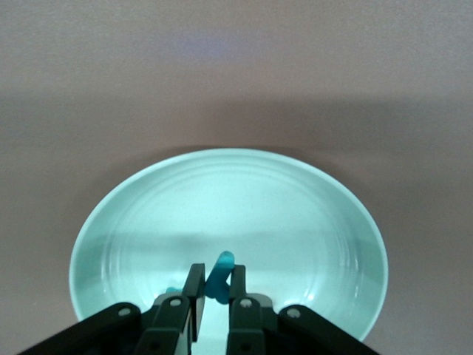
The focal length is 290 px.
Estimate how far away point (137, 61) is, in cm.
15.2
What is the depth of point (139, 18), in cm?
14.5
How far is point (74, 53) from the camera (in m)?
0.150
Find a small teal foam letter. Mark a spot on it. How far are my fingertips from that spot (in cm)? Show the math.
Where the fingertips would meet: pixel (219, 282), depth ≈ 16.4 cm
Small teal foam letter: pixel (219, 276), depth ≈ 14.9 cm
Ahead = object depth - fingertip depth = 14.9 - 16.4 = -1.5 cm
Right of the fingertips ≈ 0.1 cm
Down from the fingertips ≈ -0.9 cm
Total distance = √(ahead² + right² + down²) = √((-1.5)² + 0.1² + (-0.9)²) = 1.8 cm
